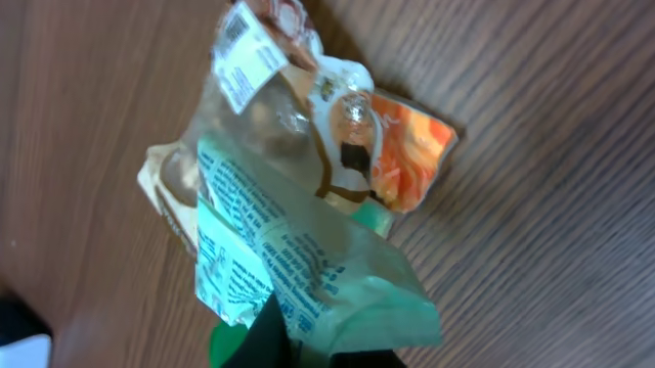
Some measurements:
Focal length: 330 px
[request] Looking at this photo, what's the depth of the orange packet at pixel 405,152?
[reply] 163 millimeters
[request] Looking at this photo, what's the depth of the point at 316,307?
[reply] 66 millimeters
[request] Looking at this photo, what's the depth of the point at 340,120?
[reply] 155 millimeters
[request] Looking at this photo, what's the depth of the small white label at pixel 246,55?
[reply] 173 millimeters
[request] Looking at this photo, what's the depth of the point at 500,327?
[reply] 190 millimeters
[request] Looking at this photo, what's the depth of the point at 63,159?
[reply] 340 millimeters
